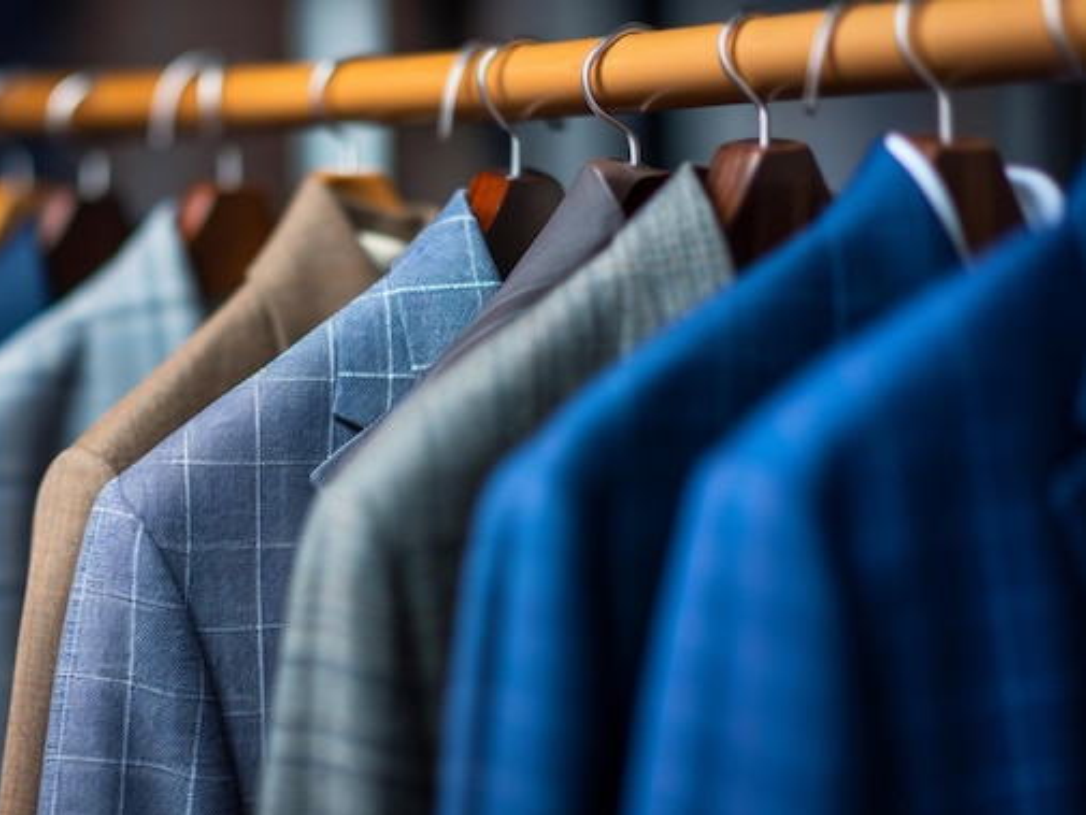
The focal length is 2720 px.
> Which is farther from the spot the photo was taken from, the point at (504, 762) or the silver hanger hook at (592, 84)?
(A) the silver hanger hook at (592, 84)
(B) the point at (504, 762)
A
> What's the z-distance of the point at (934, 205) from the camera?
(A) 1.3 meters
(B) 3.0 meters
A
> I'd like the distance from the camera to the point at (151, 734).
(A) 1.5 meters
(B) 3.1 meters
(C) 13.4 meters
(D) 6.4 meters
A
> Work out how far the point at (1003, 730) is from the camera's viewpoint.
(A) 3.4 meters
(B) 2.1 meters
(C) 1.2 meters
C
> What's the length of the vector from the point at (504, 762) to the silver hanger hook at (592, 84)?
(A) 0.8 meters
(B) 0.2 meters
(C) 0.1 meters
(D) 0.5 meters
D
